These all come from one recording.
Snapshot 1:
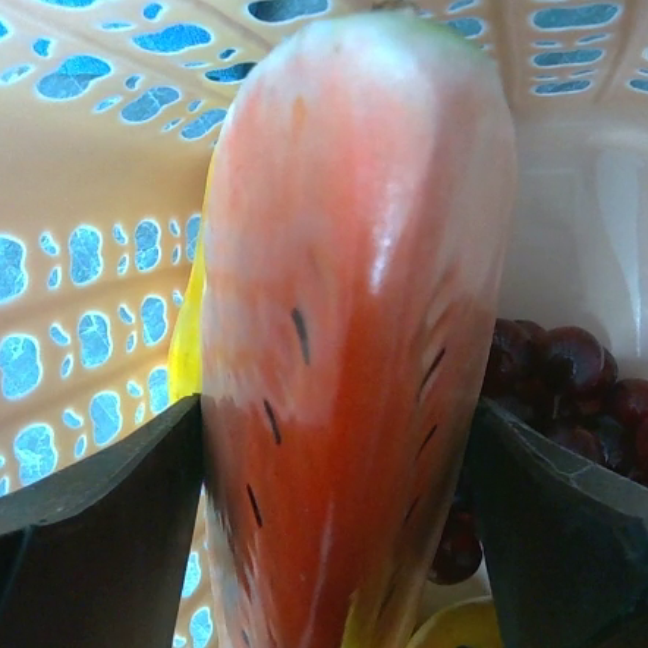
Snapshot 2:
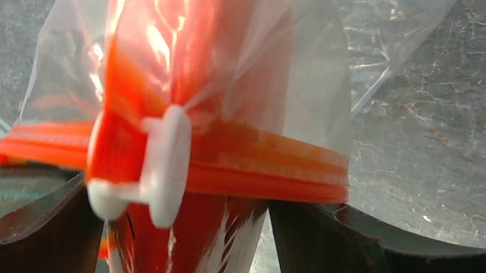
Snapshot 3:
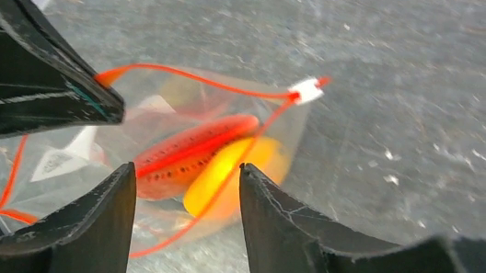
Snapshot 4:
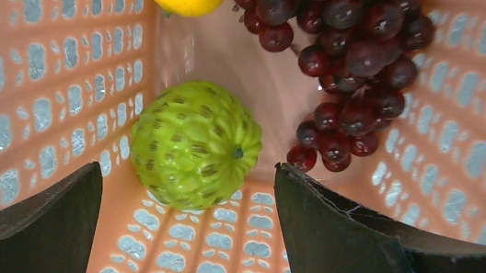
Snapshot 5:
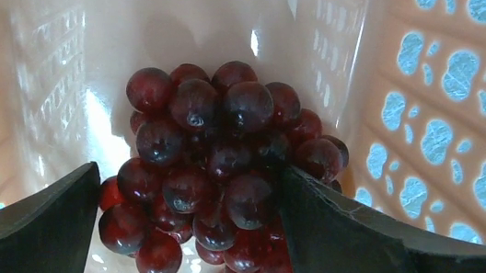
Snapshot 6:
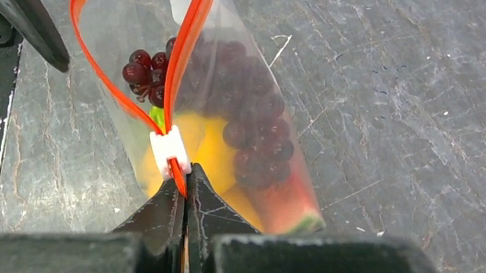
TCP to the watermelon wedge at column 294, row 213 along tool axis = 6.7 centimeters
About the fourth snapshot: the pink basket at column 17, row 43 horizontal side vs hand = left
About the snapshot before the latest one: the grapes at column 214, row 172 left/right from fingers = 1.0 centimeters to the right
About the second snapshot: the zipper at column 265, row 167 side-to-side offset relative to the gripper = 2.0 centimeters to the right
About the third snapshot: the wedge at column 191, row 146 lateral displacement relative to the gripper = 0.3 centimeters to the right
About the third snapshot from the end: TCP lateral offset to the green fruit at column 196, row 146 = 0.5 centimeters to the right
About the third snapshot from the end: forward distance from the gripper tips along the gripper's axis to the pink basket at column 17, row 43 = 2.5 centimeters
